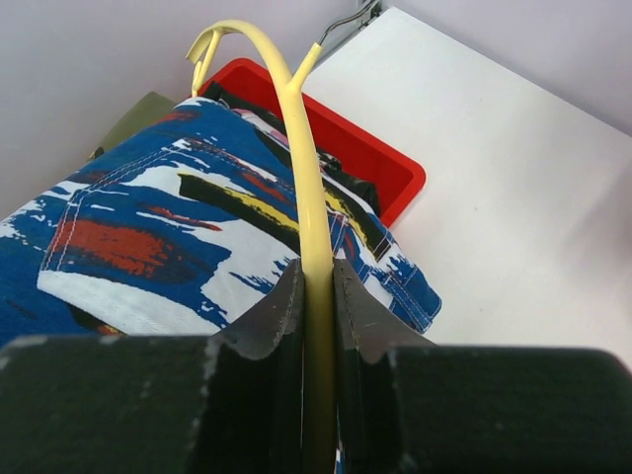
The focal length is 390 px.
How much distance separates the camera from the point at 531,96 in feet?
1.879

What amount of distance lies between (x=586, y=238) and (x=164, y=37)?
55.3 centimetres

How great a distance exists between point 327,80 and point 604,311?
49.9cm

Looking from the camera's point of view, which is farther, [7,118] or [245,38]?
[245,38]

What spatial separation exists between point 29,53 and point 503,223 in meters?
0.534

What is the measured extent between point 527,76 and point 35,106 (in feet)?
1.980

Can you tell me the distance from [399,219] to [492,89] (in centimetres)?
28.1

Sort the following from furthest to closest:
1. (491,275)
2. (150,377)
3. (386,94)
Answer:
(386,94)
(491,275)
(150,377)

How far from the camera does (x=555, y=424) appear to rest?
3.5 centimetres

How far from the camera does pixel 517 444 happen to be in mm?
35

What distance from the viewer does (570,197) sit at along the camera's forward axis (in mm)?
499

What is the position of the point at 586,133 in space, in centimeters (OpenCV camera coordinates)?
(37.7, -15.5, 53.8)

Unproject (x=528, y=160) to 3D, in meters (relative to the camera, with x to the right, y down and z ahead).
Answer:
(0.288, -0.114, 0.528)

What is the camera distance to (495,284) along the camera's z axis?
44.9cm

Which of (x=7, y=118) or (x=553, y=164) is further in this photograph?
(x=553, y=164)

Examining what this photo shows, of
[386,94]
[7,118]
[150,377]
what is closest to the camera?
[150,377]

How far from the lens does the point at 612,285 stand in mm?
443

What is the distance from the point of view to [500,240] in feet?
1.558

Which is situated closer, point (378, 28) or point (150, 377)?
point (150, 377)

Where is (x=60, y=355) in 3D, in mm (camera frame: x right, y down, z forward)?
(-25, 11, 36)

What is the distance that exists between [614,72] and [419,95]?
0.802 ft

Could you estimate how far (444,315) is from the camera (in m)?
0.436

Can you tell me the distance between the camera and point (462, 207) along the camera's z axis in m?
0.498
